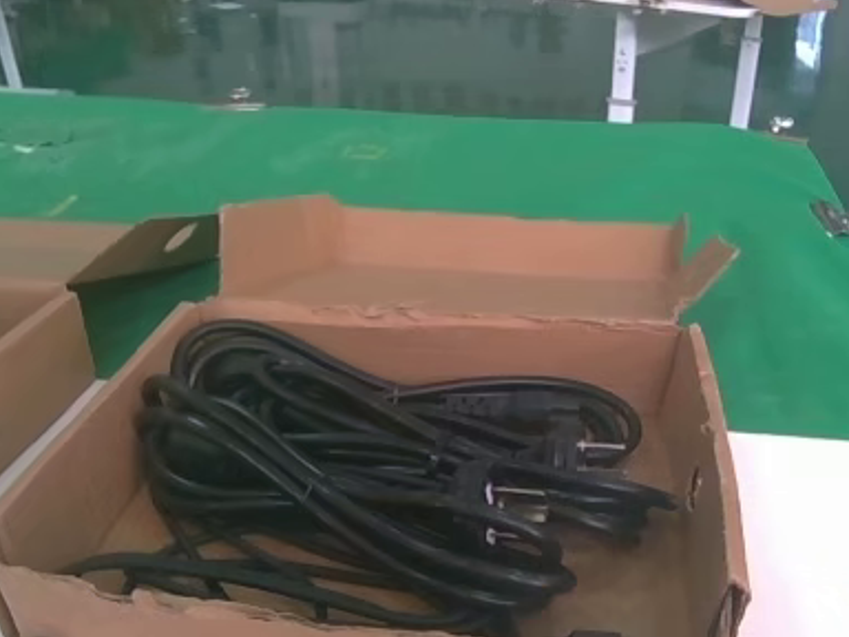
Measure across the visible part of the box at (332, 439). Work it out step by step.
Physical size ≈ 24.1 cm
Edges: (78, 416), (732, 476)
Apparent size = √((732 − 78)² + (476 − 416)²) = 657 px
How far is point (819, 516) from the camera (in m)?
0.359
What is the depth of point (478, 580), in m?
0.295
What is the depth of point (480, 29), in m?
4.145
